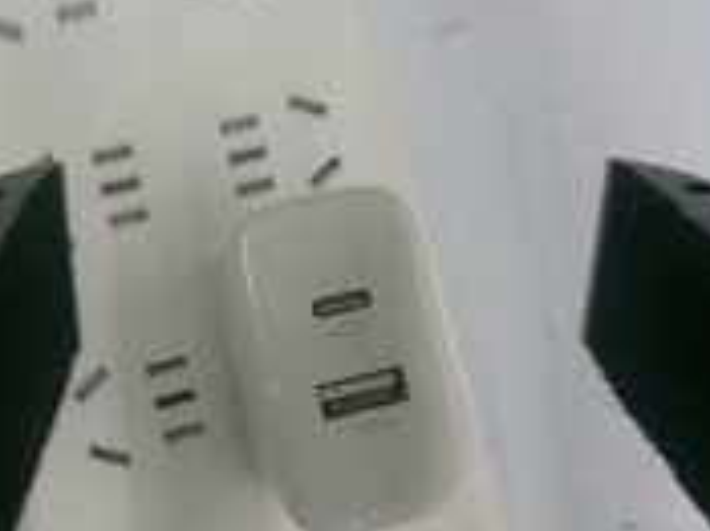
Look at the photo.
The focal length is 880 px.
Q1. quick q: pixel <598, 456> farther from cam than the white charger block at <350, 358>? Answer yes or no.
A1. yes

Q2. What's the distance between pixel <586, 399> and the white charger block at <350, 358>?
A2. 74 millimetres

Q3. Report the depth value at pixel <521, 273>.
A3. 210 millimetres

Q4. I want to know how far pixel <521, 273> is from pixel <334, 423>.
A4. 71 millimetres

